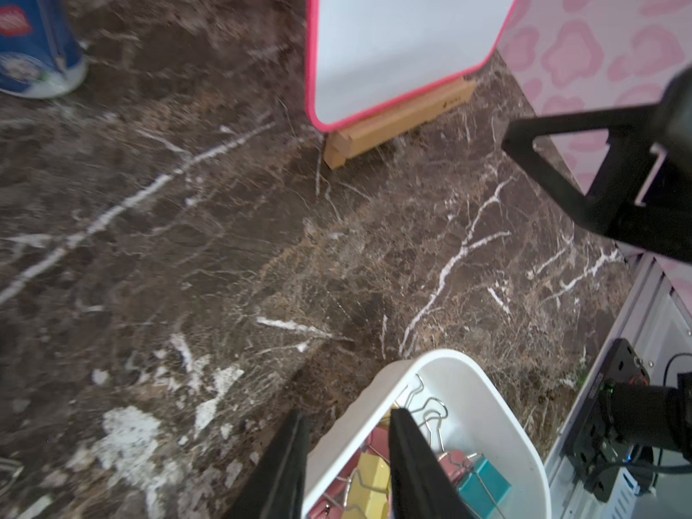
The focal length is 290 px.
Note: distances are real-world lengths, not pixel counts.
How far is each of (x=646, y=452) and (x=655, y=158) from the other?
0.418m

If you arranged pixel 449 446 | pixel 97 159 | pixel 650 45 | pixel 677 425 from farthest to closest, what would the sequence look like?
pixel 650 45 > pixel 677 425 > pixel 449 446 > pixel 97 159

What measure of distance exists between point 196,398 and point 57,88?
9.05 inches

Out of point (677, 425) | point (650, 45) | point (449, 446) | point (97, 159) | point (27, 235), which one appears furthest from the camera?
point (650, 45)

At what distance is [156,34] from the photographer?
0.842ft

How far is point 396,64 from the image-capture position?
24.5 centimetres

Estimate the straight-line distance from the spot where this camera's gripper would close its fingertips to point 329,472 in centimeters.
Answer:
9.6

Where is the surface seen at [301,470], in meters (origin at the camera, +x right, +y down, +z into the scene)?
(-0.012, 0.052, 0.077)

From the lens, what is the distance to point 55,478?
16.9cm

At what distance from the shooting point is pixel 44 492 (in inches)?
6.54

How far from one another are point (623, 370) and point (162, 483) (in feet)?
1.718

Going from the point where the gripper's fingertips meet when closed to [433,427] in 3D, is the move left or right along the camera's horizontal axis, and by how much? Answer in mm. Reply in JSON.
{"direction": "right", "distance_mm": 79}

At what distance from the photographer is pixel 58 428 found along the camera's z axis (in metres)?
0.174

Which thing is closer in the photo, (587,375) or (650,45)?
(587,375)

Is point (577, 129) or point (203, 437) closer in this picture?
point (577, 129)

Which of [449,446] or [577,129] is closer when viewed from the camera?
[577,129]

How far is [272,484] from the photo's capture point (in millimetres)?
63

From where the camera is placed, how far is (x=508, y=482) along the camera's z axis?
23.2 centimetres

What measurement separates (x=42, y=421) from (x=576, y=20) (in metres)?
0.763

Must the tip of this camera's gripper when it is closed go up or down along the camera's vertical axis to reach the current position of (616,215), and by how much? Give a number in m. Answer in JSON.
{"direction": "up", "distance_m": 0.073}

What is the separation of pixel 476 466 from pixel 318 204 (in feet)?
0.839

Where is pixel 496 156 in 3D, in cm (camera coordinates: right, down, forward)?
(21.2, -13.6, 40.6)

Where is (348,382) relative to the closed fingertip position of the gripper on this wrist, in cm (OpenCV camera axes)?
(0.1, 4.8, 15.3)

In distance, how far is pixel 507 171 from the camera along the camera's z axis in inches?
15.99

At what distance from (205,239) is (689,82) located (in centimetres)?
25.3

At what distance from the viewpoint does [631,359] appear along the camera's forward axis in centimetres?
39.5

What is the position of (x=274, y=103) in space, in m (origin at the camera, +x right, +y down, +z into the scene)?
(-0.070, -0.143, 0.286)
